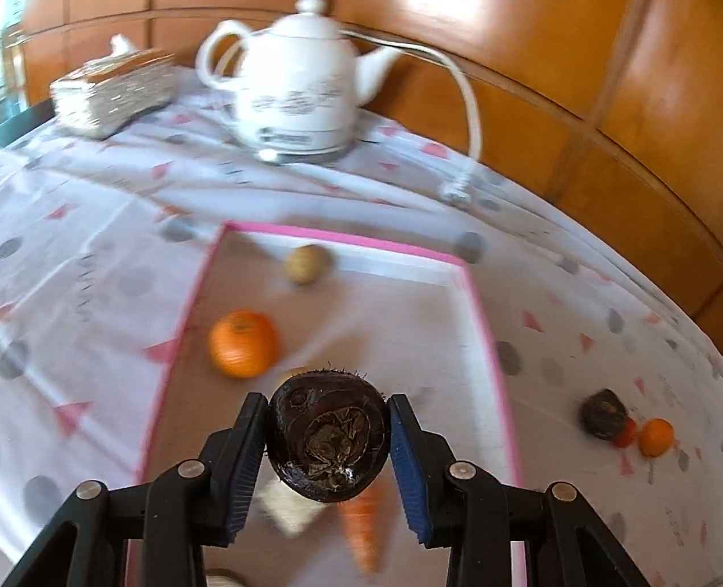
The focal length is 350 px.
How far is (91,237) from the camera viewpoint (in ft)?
0.772

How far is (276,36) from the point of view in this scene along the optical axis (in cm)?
29.7

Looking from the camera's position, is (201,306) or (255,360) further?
(201,306)

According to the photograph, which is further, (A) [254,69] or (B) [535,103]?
(B) [535,103]

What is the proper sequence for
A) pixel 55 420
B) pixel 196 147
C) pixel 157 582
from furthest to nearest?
pixel 196 147, pixel 55 420, pixel 157 582

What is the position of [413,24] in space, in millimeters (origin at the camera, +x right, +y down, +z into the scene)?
(80, -357, 363)

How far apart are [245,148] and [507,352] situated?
0.354 meters

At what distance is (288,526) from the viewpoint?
0.403 feet

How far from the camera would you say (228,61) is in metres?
0.411

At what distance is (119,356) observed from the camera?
0.178m

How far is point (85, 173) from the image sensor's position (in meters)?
0.293

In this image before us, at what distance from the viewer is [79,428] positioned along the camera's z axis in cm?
13.9

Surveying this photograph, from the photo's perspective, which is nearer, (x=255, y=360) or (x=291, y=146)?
(x=255, y=360)

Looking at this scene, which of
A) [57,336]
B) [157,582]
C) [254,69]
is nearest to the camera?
[157,582]

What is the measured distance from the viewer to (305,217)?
30.2 cm

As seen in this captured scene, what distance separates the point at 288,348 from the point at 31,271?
0.233m

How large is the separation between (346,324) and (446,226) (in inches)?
6.01

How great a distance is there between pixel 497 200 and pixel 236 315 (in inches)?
15.38

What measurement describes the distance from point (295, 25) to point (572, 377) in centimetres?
44.9

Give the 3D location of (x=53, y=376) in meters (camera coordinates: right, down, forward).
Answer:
(-0.190, 0.050, 0.151)

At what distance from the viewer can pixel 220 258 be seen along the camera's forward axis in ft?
0.763

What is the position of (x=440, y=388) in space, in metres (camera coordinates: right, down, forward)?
(0.053, 0.062, 0.222)

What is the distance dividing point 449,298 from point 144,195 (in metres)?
0.291
